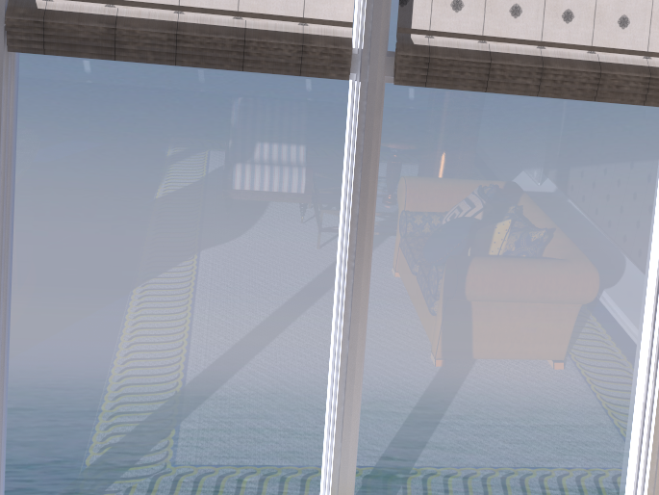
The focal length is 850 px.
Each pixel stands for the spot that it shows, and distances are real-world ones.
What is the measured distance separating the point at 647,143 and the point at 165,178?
1504cm

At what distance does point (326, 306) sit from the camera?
83.5 feet

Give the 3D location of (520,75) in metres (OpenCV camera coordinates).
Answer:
(0.82, -0.74, 3.61)

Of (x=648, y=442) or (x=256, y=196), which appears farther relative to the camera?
(x=256, y=196)

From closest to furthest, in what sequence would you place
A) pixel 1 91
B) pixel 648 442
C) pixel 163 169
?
pixel 1 91
pixel 648 442
pixel 163 169

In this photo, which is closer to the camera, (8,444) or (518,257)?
(8,444)

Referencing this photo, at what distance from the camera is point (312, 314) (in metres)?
25.4

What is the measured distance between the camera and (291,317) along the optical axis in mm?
25252

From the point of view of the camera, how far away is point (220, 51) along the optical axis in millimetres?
3453

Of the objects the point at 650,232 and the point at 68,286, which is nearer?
the point at 68,286

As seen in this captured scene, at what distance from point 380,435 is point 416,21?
22879mm

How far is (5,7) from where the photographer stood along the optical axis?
3350 millimetres

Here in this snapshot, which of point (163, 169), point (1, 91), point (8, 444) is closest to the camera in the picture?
point (1, 91)

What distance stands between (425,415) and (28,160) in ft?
44.4

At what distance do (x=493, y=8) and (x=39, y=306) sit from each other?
21753mm

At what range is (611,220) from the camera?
86.4 feet

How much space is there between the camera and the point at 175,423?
24337 mm

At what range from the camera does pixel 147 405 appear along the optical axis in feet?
79.3

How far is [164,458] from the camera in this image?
24330mm

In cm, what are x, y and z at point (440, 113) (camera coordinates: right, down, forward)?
(352, -428, 2689)

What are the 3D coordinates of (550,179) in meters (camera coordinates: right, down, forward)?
(7.00, -2.14, 26.60)

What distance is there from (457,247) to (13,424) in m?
13.4

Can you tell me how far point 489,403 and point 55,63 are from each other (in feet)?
53.4
